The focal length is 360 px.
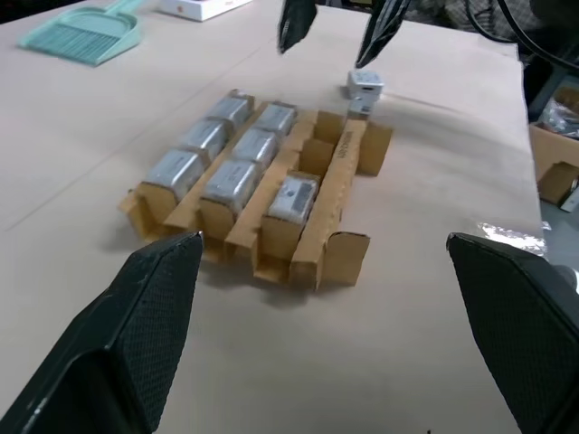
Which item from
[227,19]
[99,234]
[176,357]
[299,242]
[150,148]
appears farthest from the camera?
[227,19]

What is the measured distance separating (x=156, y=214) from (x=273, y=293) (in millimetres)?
102

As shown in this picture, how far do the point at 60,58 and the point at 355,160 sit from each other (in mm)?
451

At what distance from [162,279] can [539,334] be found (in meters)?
0.073

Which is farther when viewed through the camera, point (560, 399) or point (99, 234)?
point (99, 234)

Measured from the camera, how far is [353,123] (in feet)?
1.050

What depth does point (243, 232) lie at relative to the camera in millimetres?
224

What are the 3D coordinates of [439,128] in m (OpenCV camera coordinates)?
(0.170, -0.107, 0.406)

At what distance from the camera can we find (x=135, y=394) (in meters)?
0.061

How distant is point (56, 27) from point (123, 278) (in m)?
0.617

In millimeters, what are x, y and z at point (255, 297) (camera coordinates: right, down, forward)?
(-24, 50, 233)

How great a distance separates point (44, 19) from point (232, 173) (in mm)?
560

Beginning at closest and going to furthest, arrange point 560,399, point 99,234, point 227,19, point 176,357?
1. point 560,399
2. point 176,357
3. point 99,234
4. point 227,19

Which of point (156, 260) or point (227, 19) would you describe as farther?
point (227, 19)

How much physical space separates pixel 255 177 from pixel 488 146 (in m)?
0.284

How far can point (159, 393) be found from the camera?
7.0cm

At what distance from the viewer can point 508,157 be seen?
0.376 m

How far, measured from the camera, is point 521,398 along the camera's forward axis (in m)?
0.069

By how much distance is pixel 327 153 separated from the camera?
0.943 ft

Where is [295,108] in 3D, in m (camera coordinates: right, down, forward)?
(0.003, -0.102, 0.320)

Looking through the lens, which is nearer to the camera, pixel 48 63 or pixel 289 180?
pixel 289 180

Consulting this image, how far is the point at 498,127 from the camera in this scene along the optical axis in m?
0.422

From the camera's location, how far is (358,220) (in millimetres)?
293
